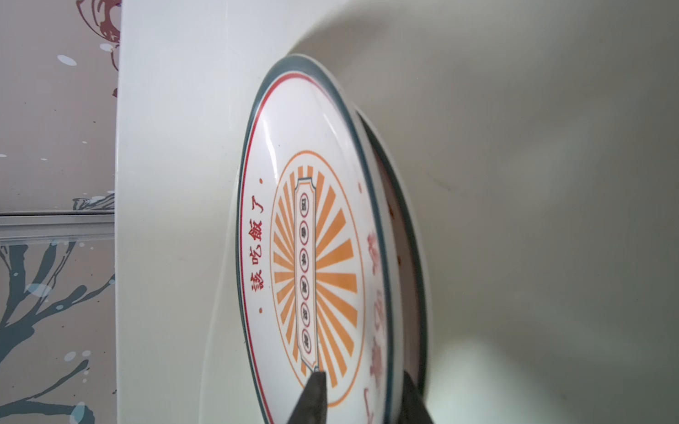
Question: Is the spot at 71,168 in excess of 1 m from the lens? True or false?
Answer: False.

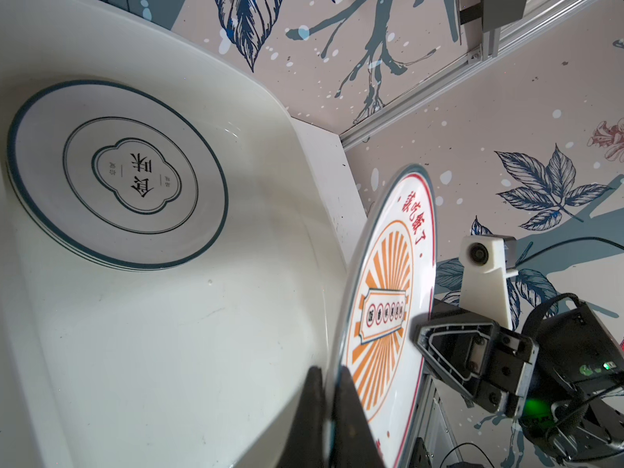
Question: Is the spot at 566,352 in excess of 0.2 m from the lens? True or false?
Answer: True.

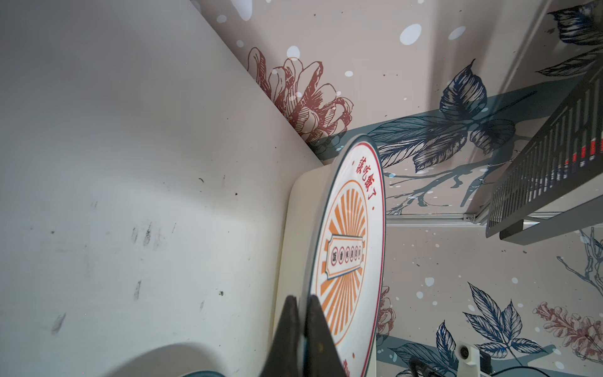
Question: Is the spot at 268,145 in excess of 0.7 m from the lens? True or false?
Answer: False.

